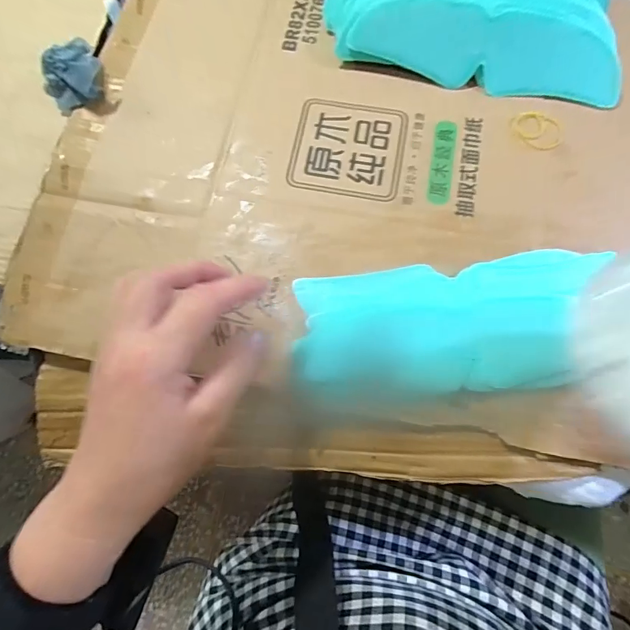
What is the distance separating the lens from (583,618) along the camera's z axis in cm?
35.6

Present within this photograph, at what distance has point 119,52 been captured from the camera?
37.3cm

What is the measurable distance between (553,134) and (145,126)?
0.33 m

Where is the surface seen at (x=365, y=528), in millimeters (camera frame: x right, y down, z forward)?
(48, 206, 394)

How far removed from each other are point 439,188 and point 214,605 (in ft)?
1.37

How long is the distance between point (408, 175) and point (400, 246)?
0.200ft

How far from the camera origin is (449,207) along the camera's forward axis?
31.9 centimetres

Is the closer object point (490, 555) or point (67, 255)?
point (67, 255)

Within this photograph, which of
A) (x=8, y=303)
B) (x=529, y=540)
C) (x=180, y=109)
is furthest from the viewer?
(x=529, y=540)

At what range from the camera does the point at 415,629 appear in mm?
292

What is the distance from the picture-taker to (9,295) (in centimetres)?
31.2

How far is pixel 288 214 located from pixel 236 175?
0.182 ft

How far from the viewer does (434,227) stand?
1.039 feet

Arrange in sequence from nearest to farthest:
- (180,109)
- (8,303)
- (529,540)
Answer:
(8,303)
(180,109)
(529,540)

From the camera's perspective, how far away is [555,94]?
0.34 m

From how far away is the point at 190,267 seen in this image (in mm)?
236

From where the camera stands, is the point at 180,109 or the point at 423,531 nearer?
the point at 180,109

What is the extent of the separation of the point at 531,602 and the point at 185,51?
0.58 m

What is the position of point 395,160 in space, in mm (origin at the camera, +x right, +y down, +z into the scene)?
(65, -126, 331)

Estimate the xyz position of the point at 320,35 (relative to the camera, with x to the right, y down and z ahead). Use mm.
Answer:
(5, -253, 370)

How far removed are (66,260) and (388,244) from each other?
0.823ft

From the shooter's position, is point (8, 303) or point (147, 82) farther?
point (147, 82)

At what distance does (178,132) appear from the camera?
1.114 ft
